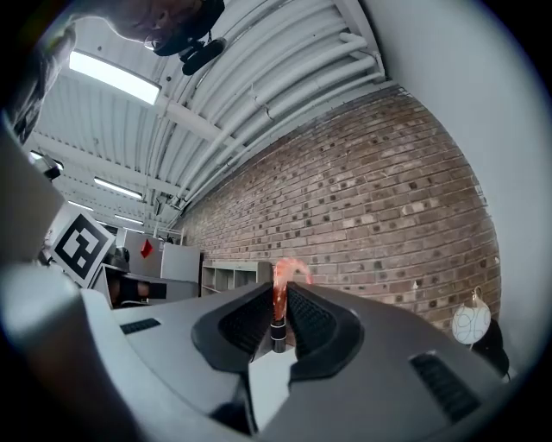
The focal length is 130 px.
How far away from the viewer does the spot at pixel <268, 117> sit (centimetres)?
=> 97.7 centimeters, roughly.
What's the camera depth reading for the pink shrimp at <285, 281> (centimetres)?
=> Roughly 11.4 centimeters from the viewpoint.
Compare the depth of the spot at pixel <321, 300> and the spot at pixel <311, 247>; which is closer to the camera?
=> It looks like the spot at pixel <321, 300> is nearer.
